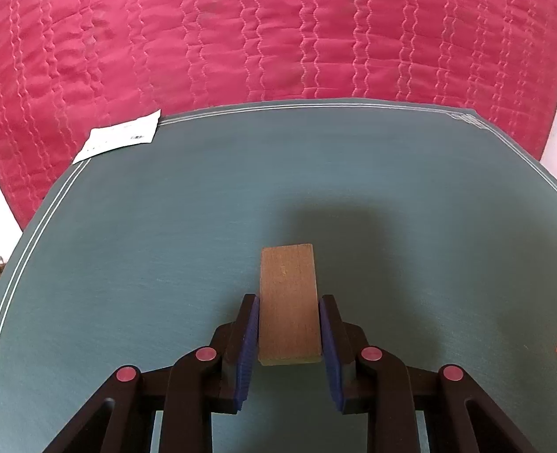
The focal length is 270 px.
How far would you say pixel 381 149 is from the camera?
0.301m

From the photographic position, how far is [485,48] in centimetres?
38.5

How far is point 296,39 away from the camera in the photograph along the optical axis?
391 mm

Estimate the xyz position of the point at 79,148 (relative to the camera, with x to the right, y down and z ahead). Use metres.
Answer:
(-0.414, -0.161, 0.436)

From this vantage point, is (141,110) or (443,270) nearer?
(443,270)

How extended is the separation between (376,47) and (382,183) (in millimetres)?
343

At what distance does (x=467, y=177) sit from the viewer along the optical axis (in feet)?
0.845

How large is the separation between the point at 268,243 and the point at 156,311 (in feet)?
0.309

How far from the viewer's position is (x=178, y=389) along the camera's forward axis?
6.3 cm

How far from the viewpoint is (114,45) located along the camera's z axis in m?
0.339

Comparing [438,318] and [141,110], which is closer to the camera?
[438,318]

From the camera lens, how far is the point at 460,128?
36.8 cm

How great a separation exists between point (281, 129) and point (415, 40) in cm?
35.8

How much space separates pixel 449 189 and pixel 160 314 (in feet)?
0.929

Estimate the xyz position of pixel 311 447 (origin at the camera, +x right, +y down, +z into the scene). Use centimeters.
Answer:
(1.5, 10.7, 10.0)

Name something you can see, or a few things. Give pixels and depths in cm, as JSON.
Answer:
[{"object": "long wooden block", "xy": [287, 302], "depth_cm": 11.9}, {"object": "white paper", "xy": [120, 135], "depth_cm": 36.8}, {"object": "green mat", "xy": [184, 230], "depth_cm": 21.5}]

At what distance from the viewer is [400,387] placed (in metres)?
0.060

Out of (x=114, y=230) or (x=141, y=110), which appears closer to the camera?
(x=114, y=230)
